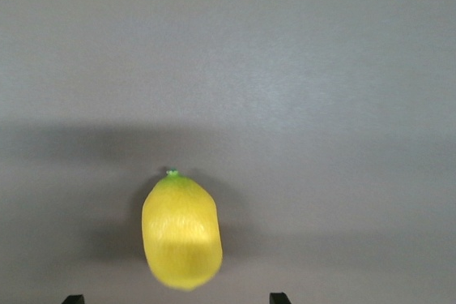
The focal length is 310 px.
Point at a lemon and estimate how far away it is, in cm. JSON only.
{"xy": [179, 222], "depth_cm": 21.1}
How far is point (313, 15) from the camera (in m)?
0.231
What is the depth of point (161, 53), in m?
0.238
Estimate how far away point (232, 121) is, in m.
0.248
